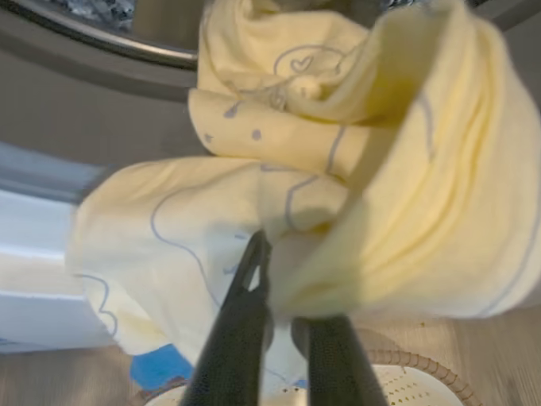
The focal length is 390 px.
need distance pixel 514,402 to pixel 149,123
Use inches. A rough figure will do. Format: JSON
Answer: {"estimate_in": 20}
So how far away from us is pixel 521,356 in this picture in inches? A rough figure will do. Format: JSON
Answer: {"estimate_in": 18}
Work out how far pixel 284,59 is from the camera's viewpoint. Use inches. A rough figure will do. Format: JSON
Answer: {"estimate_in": 6}
Is pixel 87,157 farther from the camera than pixel 41,36, or is it the other way around? Format: JSON
Answer: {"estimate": "pixel 41,36"}
